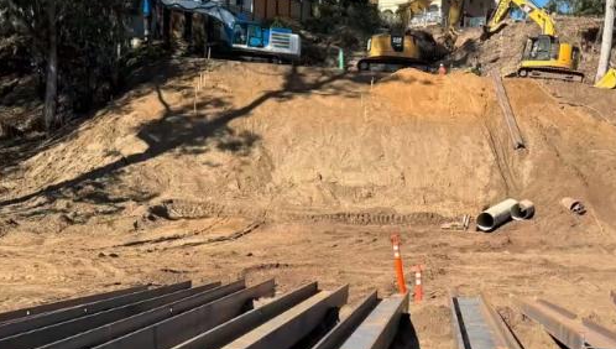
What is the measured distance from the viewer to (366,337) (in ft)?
27.1

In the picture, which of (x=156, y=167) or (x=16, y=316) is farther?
(x=156, y=167)

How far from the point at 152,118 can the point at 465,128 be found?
37.0 feet

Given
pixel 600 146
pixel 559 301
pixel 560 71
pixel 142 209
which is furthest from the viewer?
pixel 560 71

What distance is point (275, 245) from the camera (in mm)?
20145

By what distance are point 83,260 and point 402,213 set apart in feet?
33.4

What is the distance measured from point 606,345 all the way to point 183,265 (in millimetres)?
10611

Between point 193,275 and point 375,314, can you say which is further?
point 193,275

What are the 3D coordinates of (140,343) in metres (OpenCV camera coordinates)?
(-1.43, 1.44, 6.80)

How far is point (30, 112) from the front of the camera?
104 ft

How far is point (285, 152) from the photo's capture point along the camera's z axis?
26803 millimetres

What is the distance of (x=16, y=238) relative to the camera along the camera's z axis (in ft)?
65.4

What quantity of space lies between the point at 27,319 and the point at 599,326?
7.03m

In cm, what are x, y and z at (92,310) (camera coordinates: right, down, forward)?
(-246, 154, 905)

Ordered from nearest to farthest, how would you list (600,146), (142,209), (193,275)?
(193,275) < (142,209) < (600,146)

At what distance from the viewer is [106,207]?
23178 millimetres

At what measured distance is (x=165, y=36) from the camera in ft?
127

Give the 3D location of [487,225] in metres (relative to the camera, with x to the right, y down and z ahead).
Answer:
(5.18, 1.47, 22.30)

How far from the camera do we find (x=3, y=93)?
33.9 m

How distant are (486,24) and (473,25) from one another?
9.24 m

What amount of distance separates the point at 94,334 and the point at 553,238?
677 inches

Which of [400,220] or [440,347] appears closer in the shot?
[440,347]

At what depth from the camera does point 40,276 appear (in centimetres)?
1533
